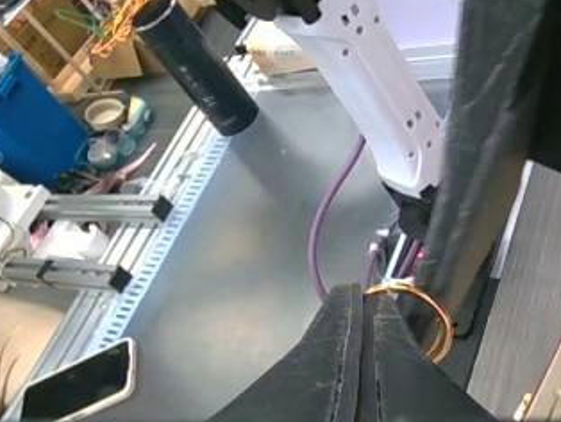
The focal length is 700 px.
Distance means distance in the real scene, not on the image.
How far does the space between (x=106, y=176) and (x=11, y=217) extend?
4.544 ft

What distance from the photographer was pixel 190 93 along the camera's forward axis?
3.232 feet

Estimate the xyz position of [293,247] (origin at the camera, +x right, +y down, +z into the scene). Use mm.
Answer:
(18, 44, 837)

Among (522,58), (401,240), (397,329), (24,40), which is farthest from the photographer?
(24,40)

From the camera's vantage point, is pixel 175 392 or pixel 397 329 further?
pixel 175 392

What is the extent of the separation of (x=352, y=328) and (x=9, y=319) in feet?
3.542

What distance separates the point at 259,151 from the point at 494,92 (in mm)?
844

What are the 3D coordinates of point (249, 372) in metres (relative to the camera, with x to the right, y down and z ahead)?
(-0.032, 0.173, 0.757)

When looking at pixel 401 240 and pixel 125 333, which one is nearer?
pixel 401 240

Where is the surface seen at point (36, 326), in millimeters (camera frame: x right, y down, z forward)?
(-348, 167, 1059)

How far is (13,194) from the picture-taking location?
1157 millimetres

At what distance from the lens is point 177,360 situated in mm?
824

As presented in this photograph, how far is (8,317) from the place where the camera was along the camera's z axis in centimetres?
110.7

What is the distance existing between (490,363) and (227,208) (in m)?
0.443

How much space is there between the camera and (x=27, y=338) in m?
1.063

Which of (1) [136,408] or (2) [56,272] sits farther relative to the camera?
(2) [56,272]

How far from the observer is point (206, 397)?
0.769 m

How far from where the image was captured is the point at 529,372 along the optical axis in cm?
59.0

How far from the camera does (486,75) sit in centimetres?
14.8

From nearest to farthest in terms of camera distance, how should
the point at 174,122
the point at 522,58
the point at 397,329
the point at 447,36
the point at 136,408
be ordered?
the point at 397,329, the point at 522,58, the point at 136,408, the point at 447,36, the point at 174,122

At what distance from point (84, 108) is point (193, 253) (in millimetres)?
2016

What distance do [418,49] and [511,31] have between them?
0.813 meters

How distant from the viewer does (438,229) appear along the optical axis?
154 millimetres
